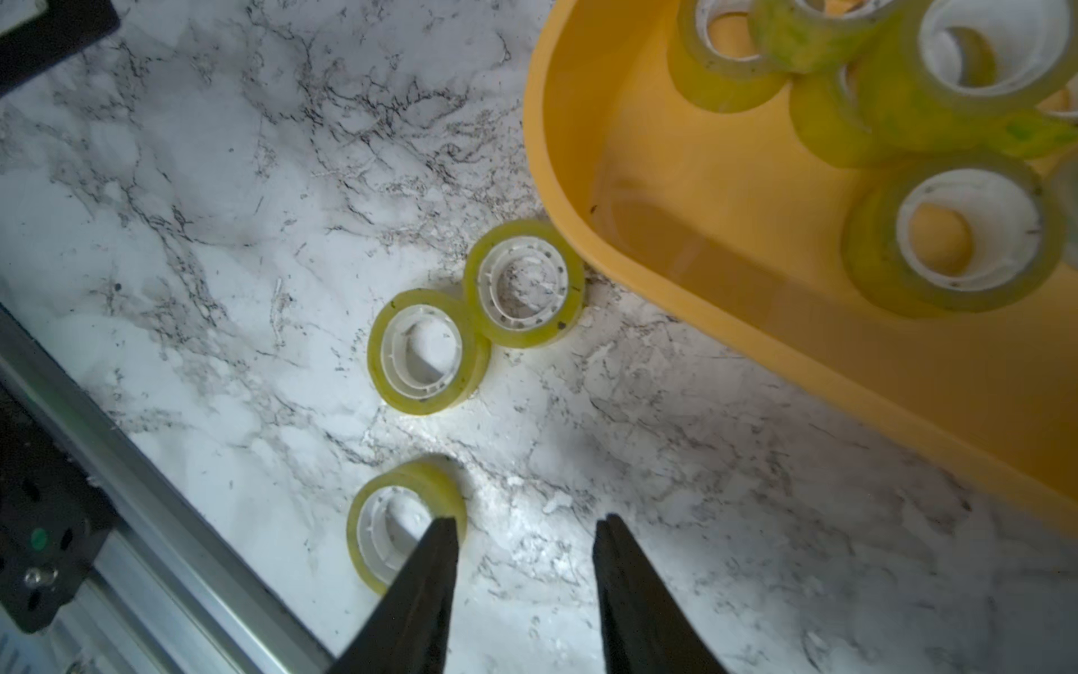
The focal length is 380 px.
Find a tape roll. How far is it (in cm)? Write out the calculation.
Location: (421, 387)
Edge pixels: (391, 300), (457, 402)
Size in pixels = √((457 - 391)² + (402 - 300)²) = 121 px
Real size ≈ 4.9 cm
Distance from the camera = focal length · real size / size in pixels = 380 · 4.9 / 121 = 15.4 cm
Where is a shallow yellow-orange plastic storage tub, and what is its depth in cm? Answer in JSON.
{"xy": [694, 200], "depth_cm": 15.3}
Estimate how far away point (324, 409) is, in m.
0.181
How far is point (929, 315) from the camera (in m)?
0.129
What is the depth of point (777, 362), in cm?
8.5
